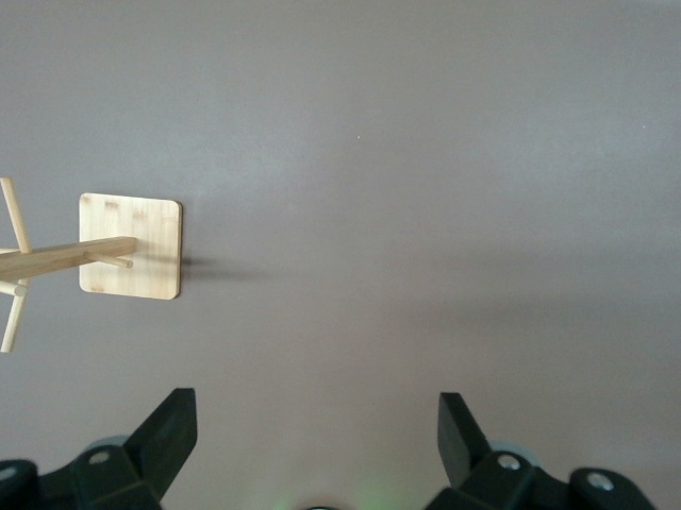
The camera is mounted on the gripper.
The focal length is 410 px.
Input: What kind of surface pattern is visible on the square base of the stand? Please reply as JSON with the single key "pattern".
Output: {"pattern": "wood grain"}
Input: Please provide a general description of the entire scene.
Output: A light wooden stand with pegs and a square base appears at the left, partly cut off by the edge of the photo, against a plain greyish surface. Two black gripper fingers extend into view from the bottom left and bottom right. The remainder of the surface is largely empty, with soft shadows and faint reflections of light.
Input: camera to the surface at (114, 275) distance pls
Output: Approximately 25.9 inches.
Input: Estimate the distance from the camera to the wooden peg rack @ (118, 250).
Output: Approximately 23.6 inches.
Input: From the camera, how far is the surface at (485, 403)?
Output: Approximately 26.5 inches.
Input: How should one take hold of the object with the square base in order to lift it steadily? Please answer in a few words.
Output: Grip the central post firmly.
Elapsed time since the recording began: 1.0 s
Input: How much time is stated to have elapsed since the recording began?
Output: The stated elapsed time is 1.0 s.
